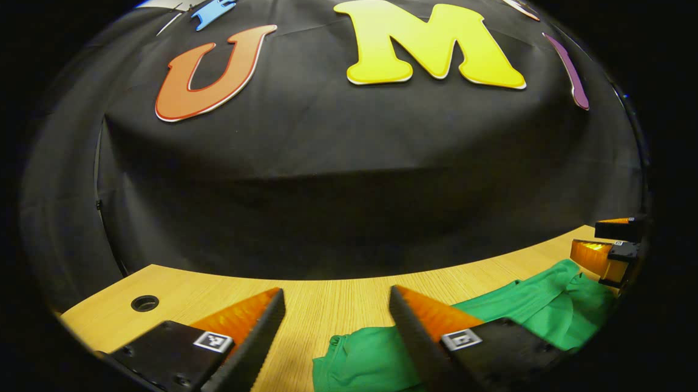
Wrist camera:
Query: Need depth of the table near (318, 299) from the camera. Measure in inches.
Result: 8.3 in.
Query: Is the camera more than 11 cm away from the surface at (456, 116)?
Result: Yep.
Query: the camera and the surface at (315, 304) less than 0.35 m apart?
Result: Yep.
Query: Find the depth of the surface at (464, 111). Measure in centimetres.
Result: 25.1 cm.
